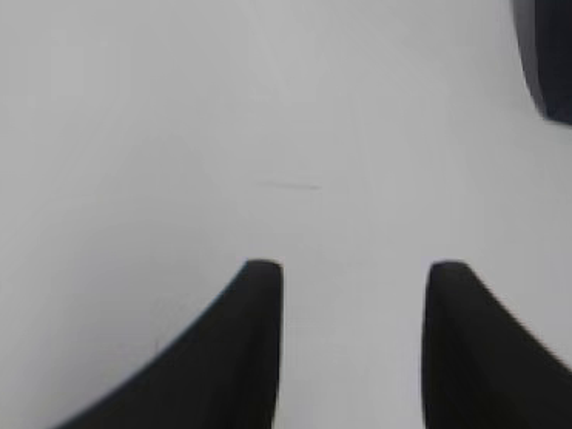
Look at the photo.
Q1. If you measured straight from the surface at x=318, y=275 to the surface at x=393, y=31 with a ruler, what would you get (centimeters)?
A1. approx 18.7 cm

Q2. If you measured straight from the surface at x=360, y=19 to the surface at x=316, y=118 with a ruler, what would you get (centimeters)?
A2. approx 9.1 cm

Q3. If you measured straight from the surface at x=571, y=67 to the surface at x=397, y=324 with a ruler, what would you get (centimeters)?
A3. approx 18.2 cm

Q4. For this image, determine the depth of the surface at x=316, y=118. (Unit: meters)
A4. 0.438 m or so.

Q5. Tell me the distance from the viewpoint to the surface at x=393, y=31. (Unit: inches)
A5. That's 18.9 in.

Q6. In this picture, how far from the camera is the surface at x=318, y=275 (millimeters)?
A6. 382 mm, roughly.

